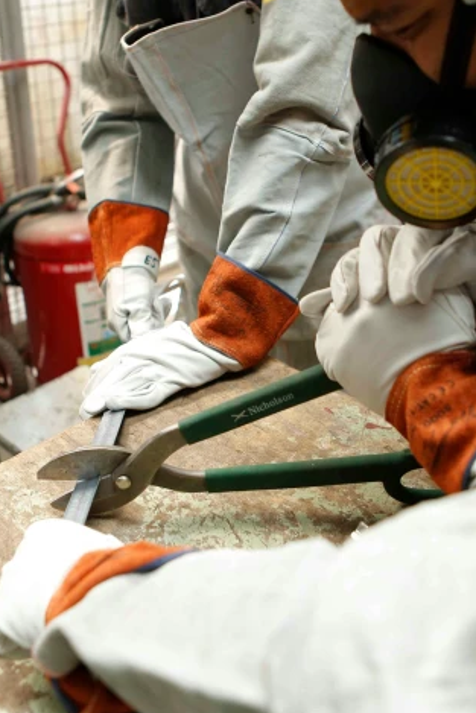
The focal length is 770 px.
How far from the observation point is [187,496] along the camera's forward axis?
111 cm

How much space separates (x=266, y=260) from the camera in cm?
130

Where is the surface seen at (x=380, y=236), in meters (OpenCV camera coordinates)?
(0.20, -0.17, 1.06)

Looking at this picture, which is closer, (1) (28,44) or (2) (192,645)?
(2) (192,645)

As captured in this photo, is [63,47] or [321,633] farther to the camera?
[63,47]

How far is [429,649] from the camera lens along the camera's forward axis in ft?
1.34

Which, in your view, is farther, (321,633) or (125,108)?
(125,108)

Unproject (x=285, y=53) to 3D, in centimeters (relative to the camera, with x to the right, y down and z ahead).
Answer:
(8, -50, 124)

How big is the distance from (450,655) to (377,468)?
64cm

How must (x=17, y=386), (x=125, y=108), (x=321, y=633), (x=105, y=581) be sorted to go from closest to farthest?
(x=321, y=633) → (x=105, y=581) → (x=125, y=108) → (x=17, y=386)

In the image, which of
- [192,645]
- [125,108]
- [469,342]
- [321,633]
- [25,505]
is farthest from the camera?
[125,108]

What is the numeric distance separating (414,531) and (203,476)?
0.62m

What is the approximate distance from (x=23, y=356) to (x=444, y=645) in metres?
2.72

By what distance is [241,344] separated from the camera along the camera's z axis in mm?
1321

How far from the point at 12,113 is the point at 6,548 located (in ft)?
7.17

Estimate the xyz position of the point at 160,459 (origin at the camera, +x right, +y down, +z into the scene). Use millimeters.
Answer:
(-104, 138, 1061)

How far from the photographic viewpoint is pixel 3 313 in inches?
117

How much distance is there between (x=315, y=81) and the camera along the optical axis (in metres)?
1.25

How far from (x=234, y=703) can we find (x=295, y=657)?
7cm

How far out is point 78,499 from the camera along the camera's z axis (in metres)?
1.04

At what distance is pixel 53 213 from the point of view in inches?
102

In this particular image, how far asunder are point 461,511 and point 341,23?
0.99 m

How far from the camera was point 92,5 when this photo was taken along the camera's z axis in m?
1.70
